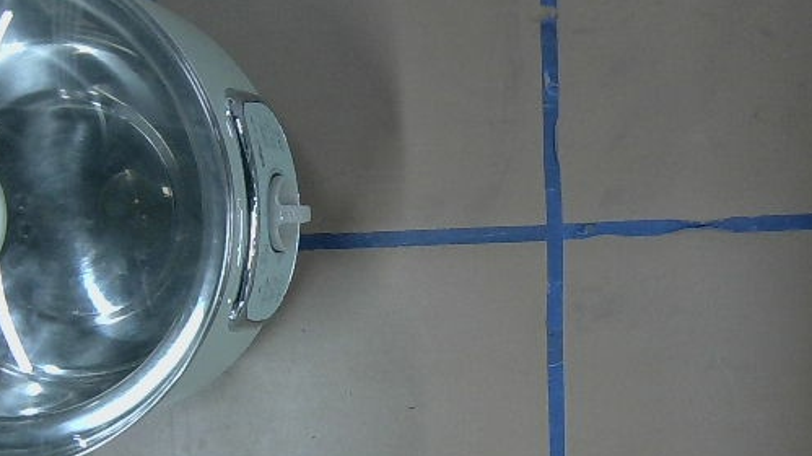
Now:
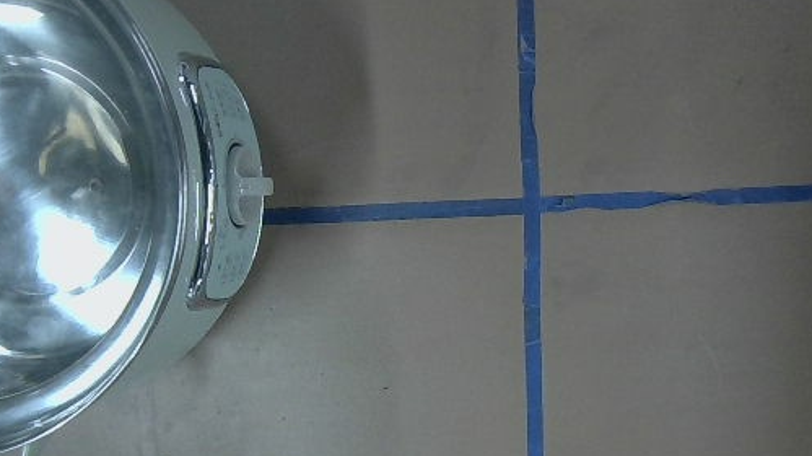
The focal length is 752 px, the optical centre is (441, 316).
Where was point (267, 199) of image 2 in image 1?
[304, 226]
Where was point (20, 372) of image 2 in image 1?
[70, 389]
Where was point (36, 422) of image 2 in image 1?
[85, 437]
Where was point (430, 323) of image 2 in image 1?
[456, 345]
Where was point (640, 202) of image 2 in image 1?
[659, 230]
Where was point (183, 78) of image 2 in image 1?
[229, 113]
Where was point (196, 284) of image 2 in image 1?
[238, 306]
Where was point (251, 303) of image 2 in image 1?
[284, 325]
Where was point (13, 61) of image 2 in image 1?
[66, 94]
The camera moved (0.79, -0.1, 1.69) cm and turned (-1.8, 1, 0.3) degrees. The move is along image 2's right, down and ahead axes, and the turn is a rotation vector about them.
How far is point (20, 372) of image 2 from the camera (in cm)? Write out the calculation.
In image 1: (70, 389)
Lens distortion: small
Without the rotation = (70, 389) rotated by (1.8, -1, -0.3) degrees = (55, 368)
Shift in x = 55 - 20 = 35 px
Pixels from centre = 55 - 441 = -386 px
Depth = (focal length * move right - pixels from centre * move ahead) / shift = (752 * 0.79 - (-386) * 1.69) / 35 = (594.08 - (-652.34)) / 35 = 1246.42 / 35 = 35.6 cm
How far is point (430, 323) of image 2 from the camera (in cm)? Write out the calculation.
In image 1: (456, 345)
Lens distortion: small
Without the rotation = (456, 345) rotated by (1.8, -1, -0.3) degrees = (443, 321)
Shift in x = 443 - 430 = 13 px
Pixels from centre = 443 - 441 = 2 px
Depth = (focal length * move right - pixels from centre * move ahead) / shift = (752 * 0.79 - 2 * 1.69) / 13 = (594.08 - 3.38) / 13 = 590.7 / 13 = 45.4 cm
